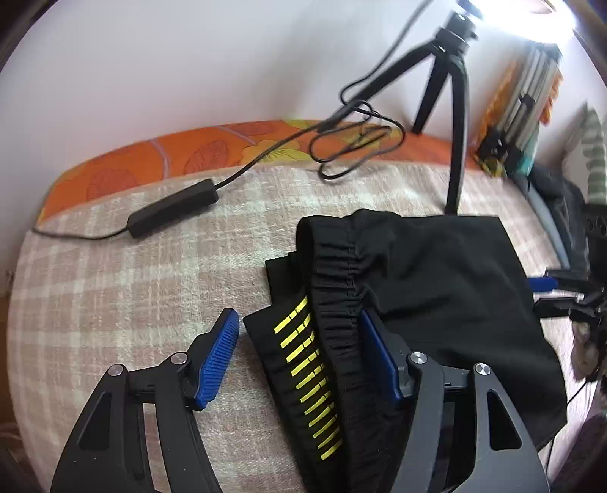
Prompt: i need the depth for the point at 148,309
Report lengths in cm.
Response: Roughly 11.7 cm.

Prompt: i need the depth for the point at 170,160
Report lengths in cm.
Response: Roughly 19.1 cm.

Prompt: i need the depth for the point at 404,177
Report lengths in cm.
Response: Roughly 19.9 cm.

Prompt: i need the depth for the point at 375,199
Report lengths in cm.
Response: Roughly 17.8 cm.

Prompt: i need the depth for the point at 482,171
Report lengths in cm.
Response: Roughly 26.4 cm.

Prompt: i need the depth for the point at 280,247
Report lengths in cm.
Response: Roughly 14.8 cm.

